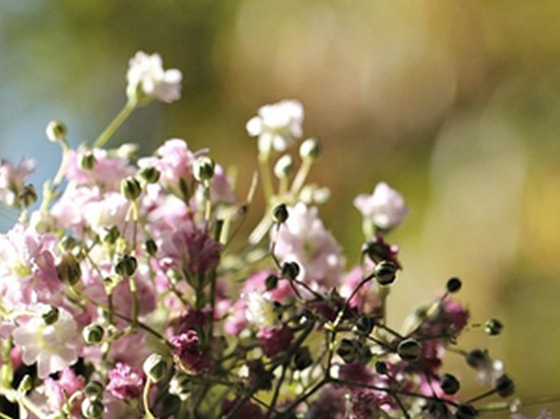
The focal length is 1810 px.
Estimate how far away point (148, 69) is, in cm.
25.6
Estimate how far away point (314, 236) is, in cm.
24.3
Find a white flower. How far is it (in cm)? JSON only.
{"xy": [310, 247], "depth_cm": 24.3}
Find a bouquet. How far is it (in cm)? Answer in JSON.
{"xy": [224, 358], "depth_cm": 23.0}
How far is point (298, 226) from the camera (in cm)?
24.2
